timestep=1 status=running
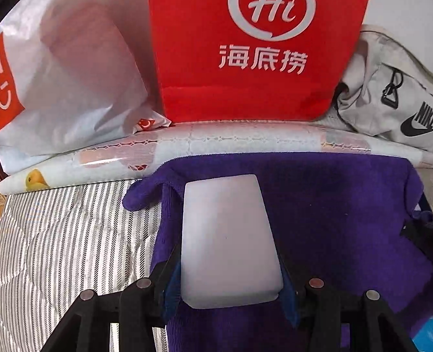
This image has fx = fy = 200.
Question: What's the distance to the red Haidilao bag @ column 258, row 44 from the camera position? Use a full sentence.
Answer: The red Haidilao bag @ column 258, row 44 is at a depth of 166 mm.

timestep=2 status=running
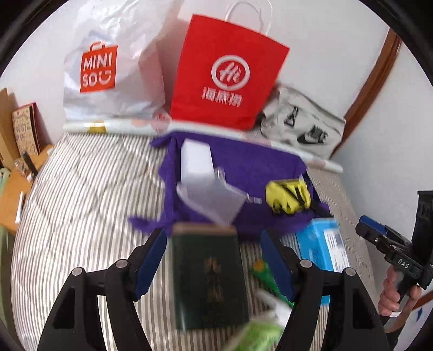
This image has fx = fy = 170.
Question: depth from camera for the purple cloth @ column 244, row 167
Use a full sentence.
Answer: The purple cloth @ column 244, row 167 is at a depth of 355 mm.

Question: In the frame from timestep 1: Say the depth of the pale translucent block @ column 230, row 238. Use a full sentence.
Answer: The depth at the pale translucent block @ column 230, row 238 is 100 mm.

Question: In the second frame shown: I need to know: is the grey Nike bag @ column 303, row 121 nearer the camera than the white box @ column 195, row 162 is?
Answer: No.

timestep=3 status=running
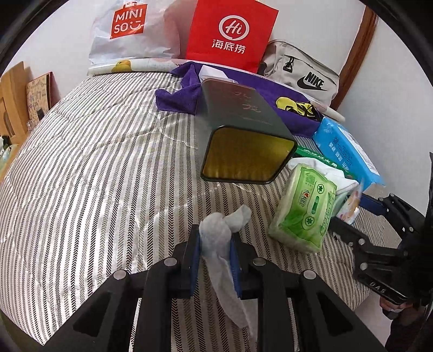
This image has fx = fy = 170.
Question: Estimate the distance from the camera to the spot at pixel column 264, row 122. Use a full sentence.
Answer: In camera coordinates, the spot at pixel column 264, row 122 has a depth of 129 mm.

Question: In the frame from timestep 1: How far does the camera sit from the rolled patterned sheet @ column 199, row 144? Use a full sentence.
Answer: From where the picture was taken, the rolled patterned sheet @ column 199, row 144 is about 175 mm away.

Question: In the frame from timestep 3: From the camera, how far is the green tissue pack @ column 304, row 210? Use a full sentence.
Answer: Measured from the camera, the green tissue pack @ column 304, row 210 is 129 mm away.

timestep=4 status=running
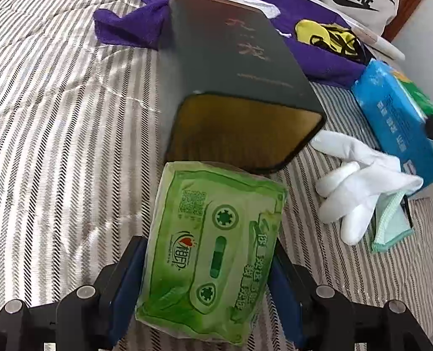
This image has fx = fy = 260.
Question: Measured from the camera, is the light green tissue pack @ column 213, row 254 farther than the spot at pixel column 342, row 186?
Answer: No.

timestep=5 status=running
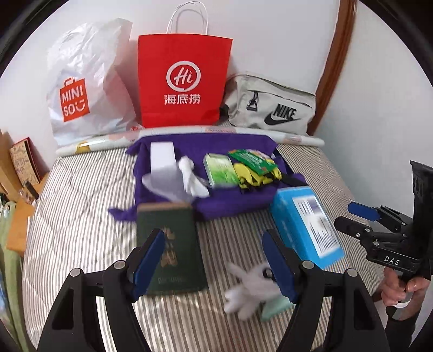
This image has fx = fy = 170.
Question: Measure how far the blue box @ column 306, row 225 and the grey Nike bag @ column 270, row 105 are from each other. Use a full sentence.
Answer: The blue box @ column 306, row 225 and the grey Nike bag @ column 270, row 105 are 364 mm apart.

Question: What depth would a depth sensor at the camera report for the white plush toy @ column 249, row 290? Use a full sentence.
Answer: The camera is separated from the white plush toy @ column 249, row 290 by 181 mm.

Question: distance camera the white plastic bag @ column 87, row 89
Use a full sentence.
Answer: The z-distance from the camera to the white plastic bag @ column 87, row 89 is 233 mm.

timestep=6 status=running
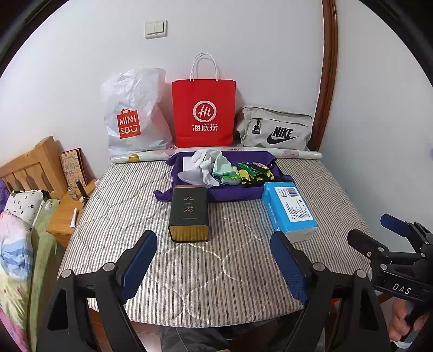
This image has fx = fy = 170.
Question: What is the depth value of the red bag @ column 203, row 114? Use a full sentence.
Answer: In this image, the depth of the red bag @ column 203, row 114 is roughly 567 mm.

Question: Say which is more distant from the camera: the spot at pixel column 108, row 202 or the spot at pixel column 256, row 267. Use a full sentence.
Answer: Seen from the camera, of the spot at pixel column 108, row 202 and the spot at pixel column 256, row 267 the further one is the spot at pixel column 108, row 202.

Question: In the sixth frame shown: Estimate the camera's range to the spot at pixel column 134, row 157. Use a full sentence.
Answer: The spot at pixel column 134, row 157 is at a depth of 555 mm.

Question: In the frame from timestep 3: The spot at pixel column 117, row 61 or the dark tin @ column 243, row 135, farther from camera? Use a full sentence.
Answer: Looking at the spot at pixel column 117, row 61 and the dark tin @ column 243, row 135, the one further back is the spot at pixel column 117, row 61.

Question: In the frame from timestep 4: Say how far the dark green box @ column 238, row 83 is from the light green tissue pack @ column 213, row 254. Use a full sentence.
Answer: The straight-line distance between the dark green box @ column 238, row 83 and the light green tissue pack @ column 213, row 254 is 73 mm.

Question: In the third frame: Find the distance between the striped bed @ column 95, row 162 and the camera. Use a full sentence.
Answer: Looking through the camera, the striped bed @ column 95, row 162 is about 140 mm away.

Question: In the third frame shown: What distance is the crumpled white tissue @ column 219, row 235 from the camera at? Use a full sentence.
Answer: The distance from the camera to the crumpled white tissue @ column 219, row 235 is 108 mm.

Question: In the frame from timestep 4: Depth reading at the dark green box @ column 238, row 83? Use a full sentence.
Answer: From the lens, the dark green box @ column 238, row 83 is about 109 mm away.

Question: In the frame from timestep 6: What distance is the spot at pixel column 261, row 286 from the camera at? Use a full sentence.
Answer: From the lens, the spot at pixel column 261, row 286 is about 272 mm away.

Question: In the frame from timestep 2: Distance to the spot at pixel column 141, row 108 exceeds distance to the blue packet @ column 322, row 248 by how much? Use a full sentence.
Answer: The distance from the camera to the spot at pixel column 141, row 108 minus the distance to the blue packet @ column 322, row 248 comes out to 75 mm.

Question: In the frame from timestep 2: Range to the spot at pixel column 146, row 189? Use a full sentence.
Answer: The camera sees the spot at pixel column 146, row 189 at a depth of 262 mm.

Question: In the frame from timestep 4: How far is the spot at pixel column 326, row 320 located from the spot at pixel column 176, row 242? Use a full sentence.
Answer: The estimated distance from the spot at pixel column 176, row 242 to the spot at pixel column 326, row 320 is 60 mm.

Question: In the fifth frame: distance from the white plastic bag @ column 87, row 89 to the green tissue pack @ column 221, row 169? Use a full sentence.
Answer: distance from the white plastic bag @ column 87, row 89 to the green tissue pack @ column 221, row 169 is roughly 352 mm

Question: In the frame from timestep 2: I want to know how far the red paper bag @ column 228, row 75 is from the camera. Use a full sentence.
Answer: The camera sees the red paper bag @ column 228, row 75 at a depth of 305 mm.

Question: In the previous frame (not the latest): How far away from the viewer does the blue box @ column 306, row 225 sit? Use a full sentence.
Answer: Judging by eye, the blue box @ column 306, row 225 is 237 mm from the camera.

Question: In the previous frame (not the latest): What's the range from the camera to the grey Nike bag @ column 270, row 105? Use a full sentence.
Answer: The distance between the lens and the grey Nike bag @ column 270, row 105 is 432 mm.

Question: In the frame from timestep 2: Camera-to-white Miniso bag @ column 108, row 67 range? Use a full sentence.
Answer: In camera coordinates, the white Miniso bag @ column 108, row 67 has a depth of 194 mm.

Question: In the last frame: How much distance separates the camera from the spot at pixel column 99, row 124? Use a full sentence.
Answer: The spot at pixel column 99, row 124 lies at roughly 612 mm from the camera.

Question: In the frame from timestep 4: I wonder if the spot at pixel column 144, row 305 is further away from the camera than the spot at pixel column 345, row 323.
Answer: Yes.

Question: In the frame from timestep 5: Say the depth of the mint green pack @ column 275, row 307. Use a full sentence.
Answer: The distance between the lens and the mint green pack @ column 275, row 307 is 188 mm.

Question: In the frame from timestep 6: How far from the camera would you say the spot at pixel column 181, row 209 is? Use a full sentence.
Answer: The spot at pixel column 181, row 209 appears at a camera distance of 333 mm.

